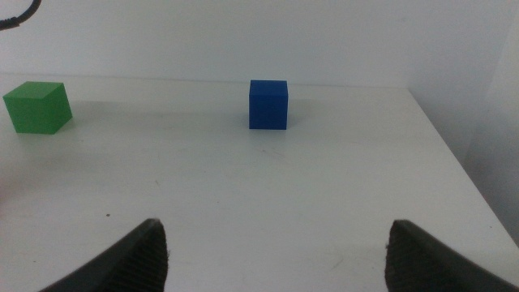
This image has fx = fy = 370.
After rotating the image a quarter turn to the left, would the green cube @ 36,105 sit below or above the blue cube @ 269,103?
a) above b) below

b) below

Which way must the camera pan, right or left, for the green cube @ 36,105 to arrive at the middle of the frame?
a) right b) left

b) left

